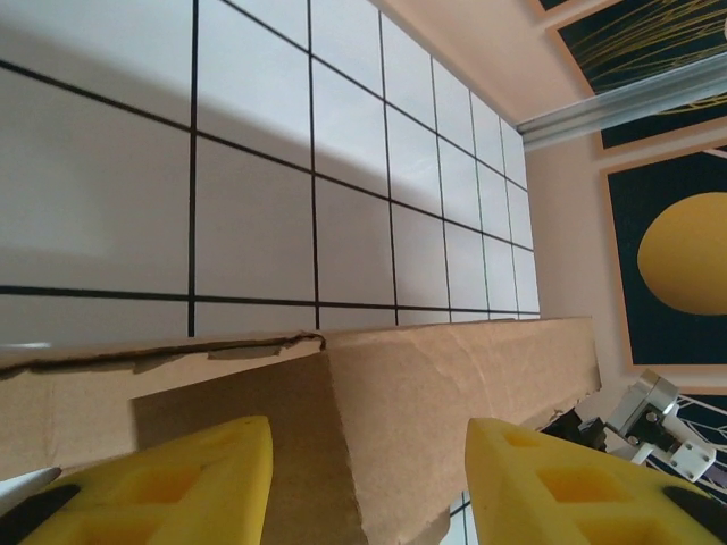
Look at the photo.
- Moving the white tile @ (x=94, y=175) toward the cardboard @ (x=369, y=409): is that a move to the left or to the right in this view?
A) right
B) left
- A
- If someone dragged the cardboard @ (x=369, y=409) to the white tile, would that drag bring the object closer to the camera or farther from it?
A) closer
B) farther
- B
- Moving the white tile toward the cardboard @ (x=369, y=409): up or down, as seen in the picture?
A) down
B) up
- A
